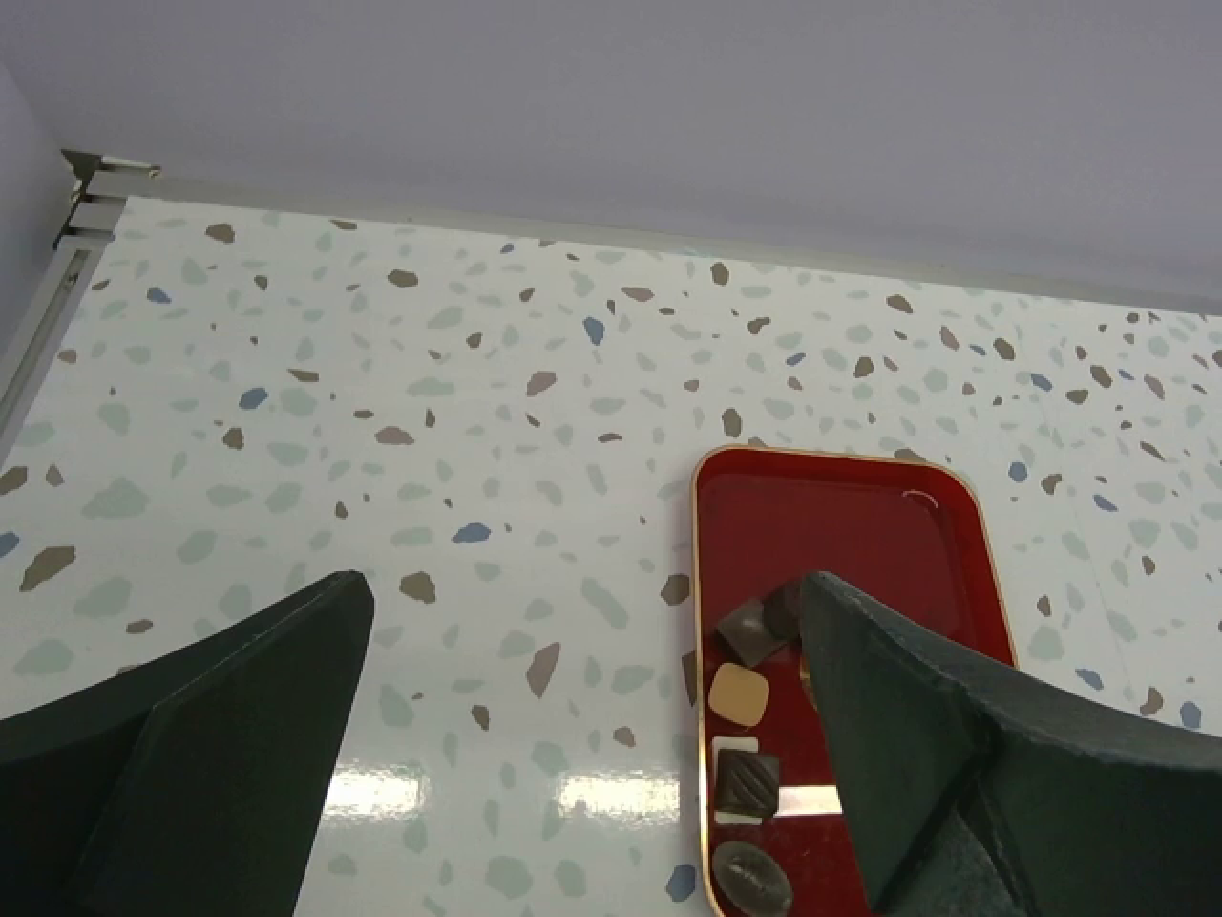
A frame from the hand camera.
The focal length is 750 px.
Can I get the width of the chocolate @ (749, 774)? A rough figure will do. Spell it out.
Three centimetres

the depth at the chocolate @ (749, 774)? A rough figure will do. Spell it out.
Thirty-two centimetres

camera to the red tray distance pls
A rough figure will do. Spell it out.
Forty-three centimetres

